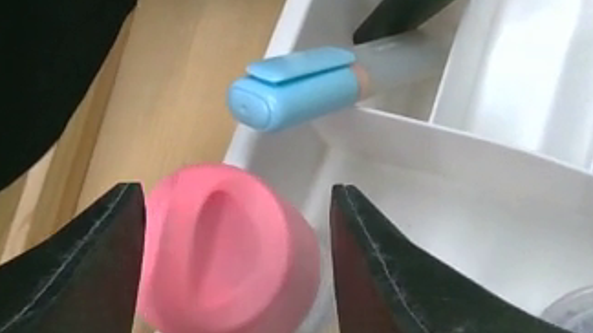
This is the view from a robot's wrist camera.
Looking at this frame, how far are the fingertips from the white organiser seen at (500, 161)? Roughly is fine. 5 in
